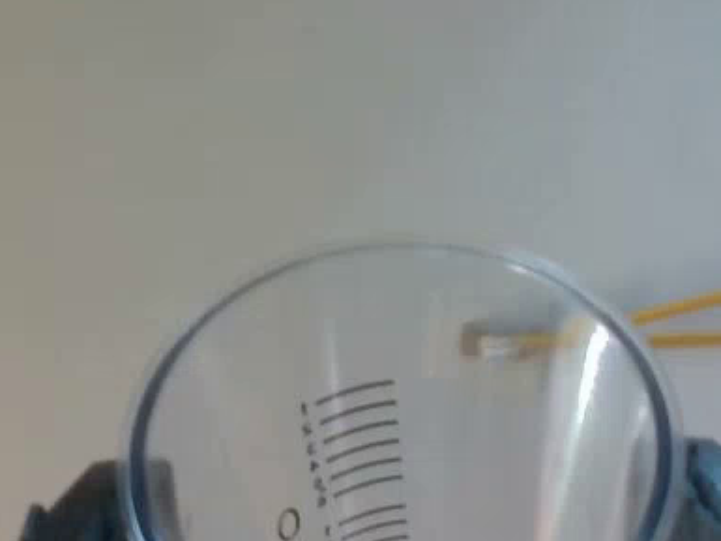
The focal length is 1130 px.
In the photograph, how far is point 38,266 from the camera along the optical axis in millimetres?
834

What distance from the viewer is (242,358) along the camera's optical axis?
0.125 meters

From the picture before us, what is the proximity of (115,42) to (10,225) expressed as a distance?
153 millimetres

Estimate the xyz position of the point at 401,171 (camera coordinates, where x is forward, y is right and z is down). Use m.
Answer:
(1.030, 0.037, -0.090)

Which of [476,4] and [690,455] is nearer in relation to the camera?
[690,455]

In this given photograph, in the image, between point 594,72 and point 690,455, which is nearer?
point 690,455

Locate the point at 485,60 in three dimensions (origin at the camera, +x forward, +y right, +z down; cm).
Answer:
(102.5, 11.3, -18.9)

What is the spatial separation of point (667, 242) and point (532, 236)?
0.409 feet

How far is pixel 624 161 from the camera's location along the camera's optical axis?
1041 mm

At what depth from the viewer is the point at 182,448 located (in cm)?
11.8

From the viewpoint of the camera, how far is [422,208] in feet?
3.390

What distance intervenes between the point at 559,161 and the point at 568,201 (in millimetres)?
37

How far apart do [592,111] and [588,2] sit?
3.81 inches

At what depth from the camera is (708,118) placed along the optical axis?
103.9 centimetres

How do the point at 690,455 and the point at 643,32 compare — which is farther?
the point at 643,32

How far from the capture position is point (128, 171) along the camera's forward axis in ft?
2.749

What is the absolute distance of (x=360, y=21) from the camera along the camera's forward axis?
101.5 centimetres

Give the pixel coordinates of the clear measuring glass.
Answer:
(392, 465)
